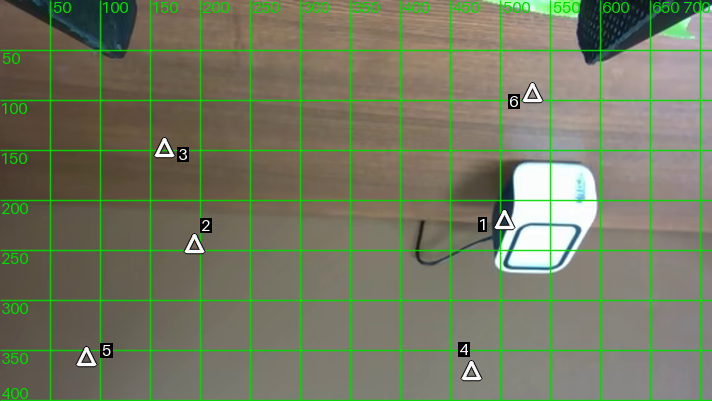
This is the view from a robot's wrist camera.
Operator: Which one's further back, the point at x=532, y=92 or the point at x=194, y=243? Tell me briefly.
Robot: That's the point at x=194, y=243.
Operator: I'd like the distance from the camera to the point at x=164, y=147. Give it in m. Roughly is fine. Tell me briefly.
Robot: About 0.48 metres from the camera.
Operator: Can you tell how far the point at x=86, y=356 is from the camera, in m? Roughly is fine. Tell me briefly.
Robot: Roughly 0.53 metres from the viewpoint.
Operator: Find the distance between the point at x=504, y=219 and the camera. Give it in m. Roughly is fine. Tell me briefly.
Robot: Close to 0.51 metres.
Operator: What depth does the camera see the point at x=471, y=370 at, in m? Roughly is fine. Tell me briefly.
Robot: Somewhere near 0.56 metres.
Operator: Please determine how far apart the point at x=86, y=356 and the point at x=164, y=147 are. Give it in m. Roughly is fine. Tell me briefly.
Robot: About 0.27 metres apart.
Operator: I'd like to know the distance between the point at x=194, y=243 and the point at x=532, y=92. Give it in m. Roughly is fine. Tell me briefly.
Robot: Close to 0.45 metres.
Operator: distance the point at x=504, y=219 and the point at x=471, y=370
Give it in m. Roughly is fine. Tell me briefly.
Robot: Close to 0.20 metres.
